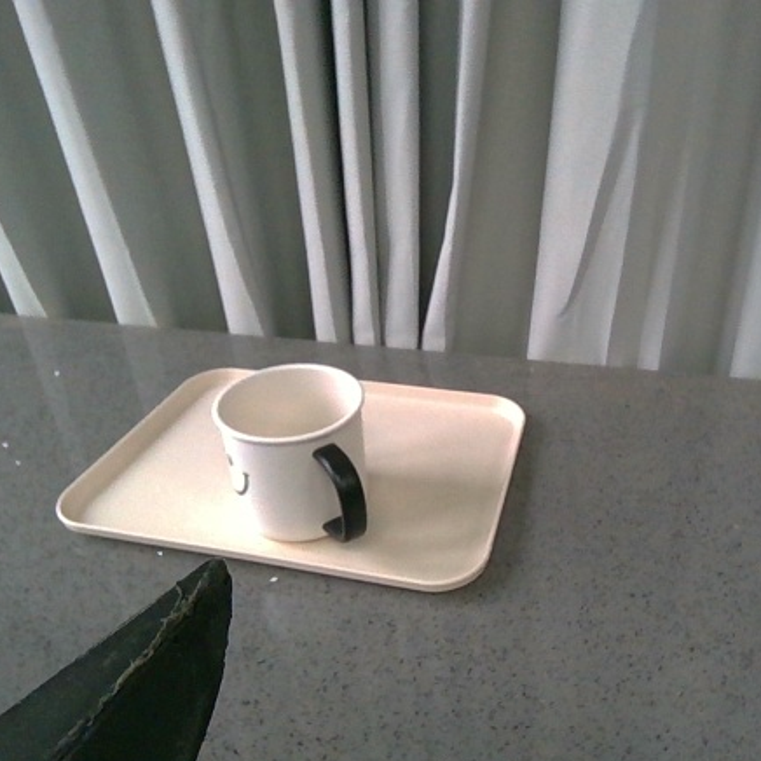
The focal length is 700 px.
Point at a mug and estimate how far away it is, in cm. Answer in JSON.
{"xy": [290, 419], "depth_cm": 48.4}
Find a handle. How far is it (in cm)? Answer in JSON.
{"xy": [344, 527], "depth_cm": 42.0}
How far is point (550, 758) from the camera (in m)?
0.331
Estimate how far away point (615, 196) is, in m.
0.559
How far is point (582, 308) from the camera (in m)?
0.633
